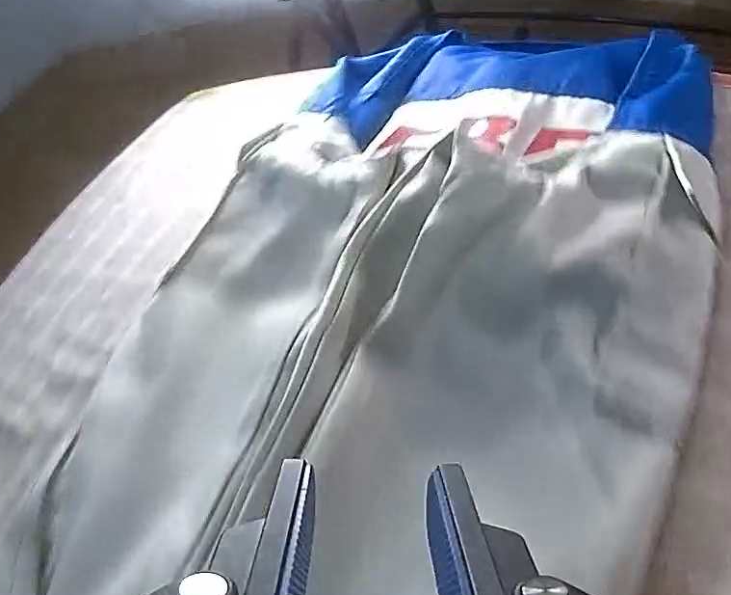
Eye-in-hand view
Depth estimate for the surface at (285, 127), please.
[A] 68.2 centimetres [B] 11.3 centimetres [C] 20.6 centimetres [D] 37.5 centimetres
[D] 37.5 centimetres
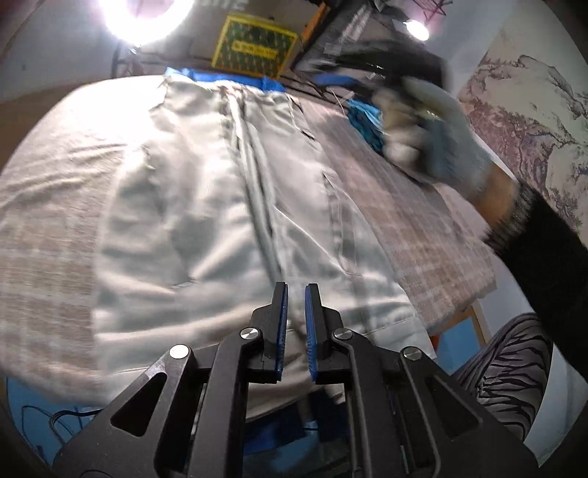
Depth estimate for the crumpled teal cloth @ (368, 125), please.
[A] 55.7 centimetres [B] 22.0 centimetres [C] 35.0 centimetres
[A] 55.7 centimetres
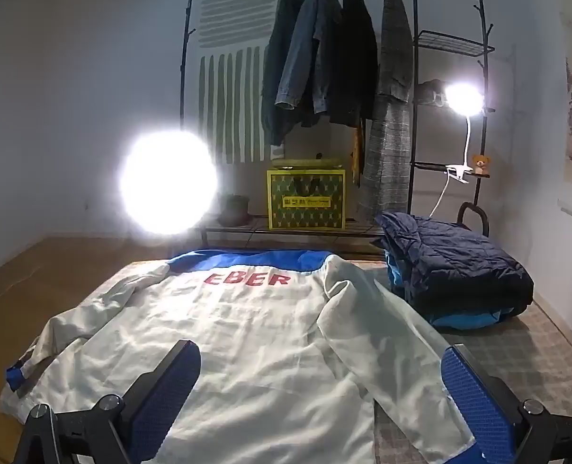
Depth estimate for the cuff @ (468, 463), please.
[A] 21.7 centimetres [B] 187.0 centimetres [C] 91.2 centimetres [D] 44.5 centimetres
[A] 21.7 centimetres
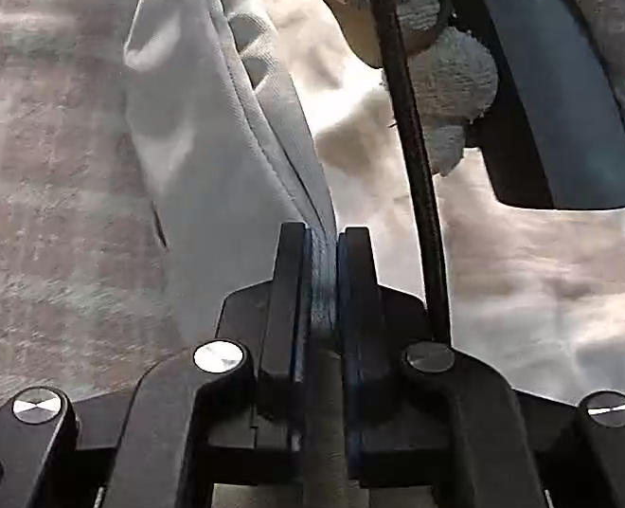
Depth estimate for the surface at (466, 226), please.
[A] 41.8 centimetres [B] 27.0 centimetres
[B] 27.0 centimetres
